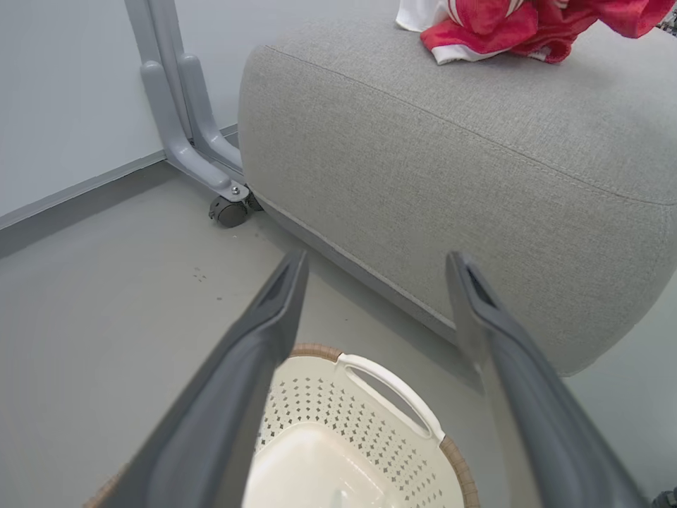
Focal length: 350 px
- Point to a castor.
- column 226, row 209
